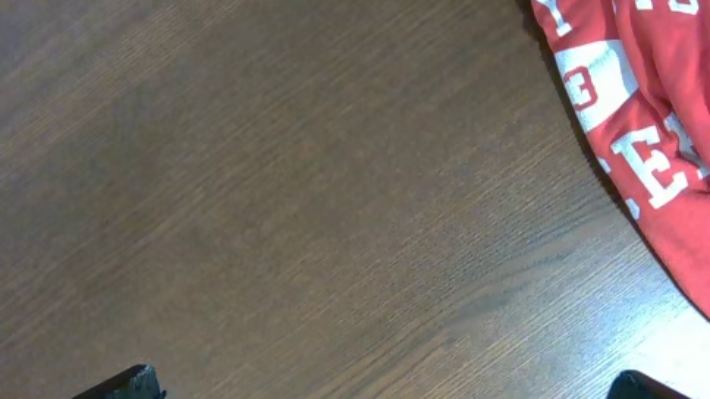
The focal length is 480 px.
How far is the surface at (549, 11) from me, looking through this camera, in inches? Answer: ~12.4 in
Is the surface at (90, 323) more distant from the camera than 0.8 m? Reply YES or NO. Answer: NO
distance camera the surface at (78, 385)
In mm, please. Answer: ~329 mm
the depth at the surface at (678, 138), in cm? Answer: ~29.4 cm
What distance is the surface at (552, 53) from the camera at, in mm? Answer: ~328 mm
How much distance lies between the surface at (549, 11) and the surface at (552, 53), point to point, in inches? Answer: ~1.1 in
